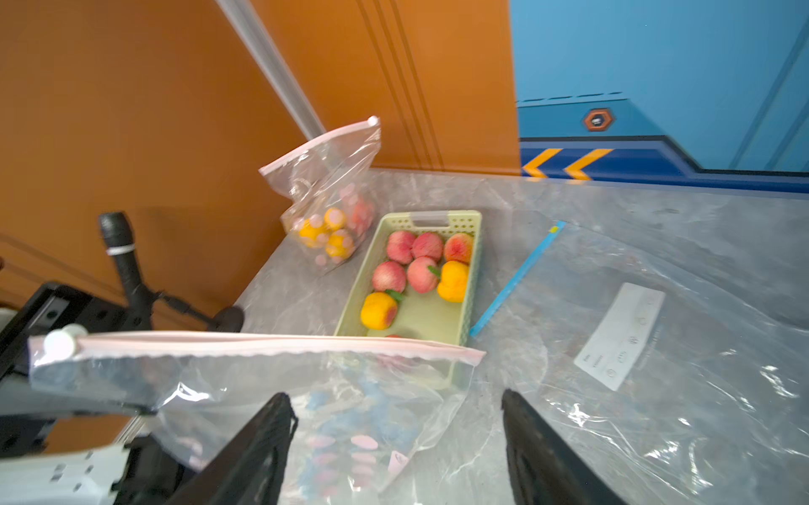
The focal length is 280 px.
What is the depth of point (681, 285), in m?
0.402
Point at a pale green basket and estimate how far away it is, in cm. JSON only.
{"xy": [476, 236], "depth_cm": 49.8}
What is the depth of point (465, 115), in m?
0.621
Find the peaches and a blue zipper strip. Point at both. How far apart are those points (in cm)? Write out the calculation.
Peaches: at (400, 245), depth ~ 57.9 cm
Blue zipper strip: at (512, 284), depth ~ 49.5 cm
Gap across the image ~ 20.5 cm
Depth gap = 57.9 - 49.5 = 8.4 cm
Straight-line distance = sqrt(gap across the image**2 + depth gap**2) = sqrt(20.5**2 + 8.4**2) = 22.2 cm
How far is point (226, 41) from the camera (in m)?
0.692
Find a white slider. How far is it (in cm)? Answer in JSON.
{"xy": [61, 345], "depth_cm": 16.4}
